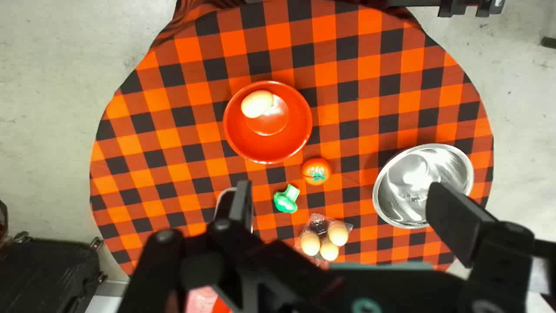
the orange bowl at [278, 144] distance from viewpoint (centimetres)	65.1
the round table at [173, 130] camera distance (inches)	25.5
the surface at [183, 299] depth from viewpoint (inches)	4.2
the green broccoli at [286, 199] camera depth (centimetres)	69.0
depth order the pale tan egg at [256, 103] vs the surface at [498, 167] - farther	surface at [498, 167]
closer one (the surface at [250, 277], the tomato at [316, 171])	surface at [250, 277]
